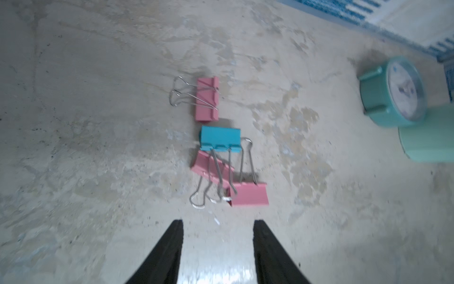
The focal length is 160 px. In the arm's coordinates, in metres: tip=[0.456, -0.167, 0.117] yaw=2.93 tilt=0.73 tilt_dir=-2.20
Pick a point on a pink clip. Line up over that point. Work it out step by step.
Pink clip: at (201, 167)
Where the gripper would land: (191, 199)
Error right in the image ~ 0.008 m
Error up in the image ~ 0.034 m
Image right, in the arm's axes = (cos(yaw), sin(yaw)) = (cos(2.93), sin(2.93)) = (-0.978, 0.210)
Image up, in the arm's axes = (-sin(yaw), cos(yaw)) = (-0.210, -0.978)
Move = error right * image right + error up * image up = 0.008 * (-0.978, 0.210) + 0.034 * (-0.210, -0.978) = (-0.015, -0.032) m
New position = tip + move = (0.456, -0.167) + (-0.015, -0.032) = (0.441, -0.199) m
Length of the move = sqrt((-0.015)**2 + (-0.032)**2) = 0.035 m
Lined up to begin with (within 0.02 m)? 0.035 >= 0.02, so no
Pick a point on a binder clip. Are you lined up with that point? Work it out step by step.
Binder clip: at (207, 87)
Where the gripper would land: (191, 199)
Error right in the image ~ 0.011 m
Error up in the image ~ 0.123 m
Image right, in the arm's axes = (cos(yaw), sin(yaw)) = (cos(2.93), sin(2.93)) = (-0.978, 0.210)
Image up, in the arm's axes = (-sin(yaw), cos(yaw)) = (-0.210, -0.978)
Move = error right * image right + error up * image up = 0.011 * (-0.978, 0.210) + 0.123 * (-0.210, -0.978) = (-0.037, -0.118) m
New position = tip + move = (0.456, -0.167) + (-0.037, -0.118) = (0.419, -0.285) m
Length of the move = sqrt((-0.037)**2 + (-0.118)**2) = 0.124 m
Lined up (within 0.02 m)? 0.124 >= 0.02, so no
